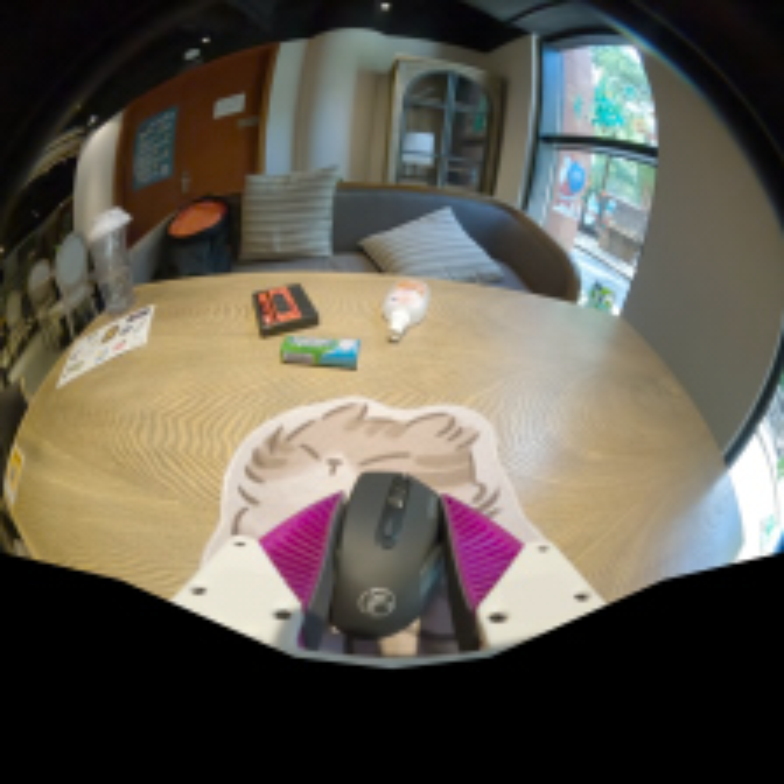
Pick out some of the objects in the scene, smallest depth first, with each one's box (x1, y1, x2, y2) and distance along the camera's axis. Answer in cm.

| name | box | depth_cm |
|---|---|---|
| cat-shaped mouse pad | [203, 396, 542, 564] | 23.7 |
| green and blue box | [280, 336, 360, 371] | 31.8 |
| black and red cassette | [252, 284, 318, 336] | 38.6 |
| white plastic bottle | [382, 280, 430, 343] | 40.6 |
| black backpack | [161, 196, 231, 280] | 100.4 |
| striped pillow | [238, 168, 340, 259] | 110.5 |
| striped pillow | [360, 206, 504, 284] | 111.5 |
| gray sofa | [130, 182, 581, 301] | 112.6 |

